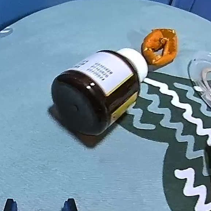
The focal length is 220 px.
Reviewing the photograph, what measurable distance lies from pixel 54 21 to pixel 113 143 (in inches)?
6.52

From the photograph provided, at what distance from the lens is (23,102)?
16.7 centimetres

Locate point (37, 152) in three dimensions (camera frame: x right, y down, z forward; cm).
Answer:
(-4.5, 3.2, 14.3)

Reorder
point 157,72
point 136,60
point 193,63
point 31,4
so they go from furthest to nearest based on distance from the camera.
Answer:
1. point 31,4
2. point 193,63
3. point 157,72
4. point 136,60

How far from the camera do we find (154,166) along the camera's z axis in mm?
156

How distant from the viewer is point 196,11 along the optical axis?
1.386 meters

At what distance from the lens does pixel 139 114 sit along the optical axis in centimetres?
18.1

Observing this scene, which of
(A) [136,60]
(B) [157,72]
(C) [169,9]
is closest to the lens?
(A) [136,60]

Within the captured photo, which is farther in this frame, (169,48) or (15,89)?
(169,48)

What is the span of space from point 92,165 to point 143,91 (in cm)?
8.6

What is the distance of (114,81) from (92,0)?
208 mm

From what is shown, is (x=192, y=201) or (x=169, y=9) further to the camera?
(x=169, y=9)

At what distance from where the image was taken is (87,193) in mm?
134

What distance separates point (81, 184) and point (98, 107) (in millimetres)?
50

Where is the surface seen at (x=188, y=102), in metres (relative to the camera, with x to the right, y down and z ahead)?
(0.079, -0.006, 0.204)

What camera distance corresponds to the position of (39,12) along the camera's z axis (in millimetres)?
260

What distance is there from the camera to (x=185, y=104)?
20.1 centimetres

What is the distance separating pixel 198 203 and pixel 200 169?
27 millimetres

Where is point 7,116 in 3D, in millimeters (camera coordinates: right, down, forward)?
(-73, 7, 157)

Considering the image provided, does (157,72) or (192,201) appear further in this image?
(157,72)

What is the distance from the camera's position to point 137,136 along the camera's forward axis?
0.551 ft

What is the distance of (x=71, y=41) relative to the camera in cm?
22.5

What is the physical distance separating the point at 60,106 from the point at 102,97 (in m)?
0.034
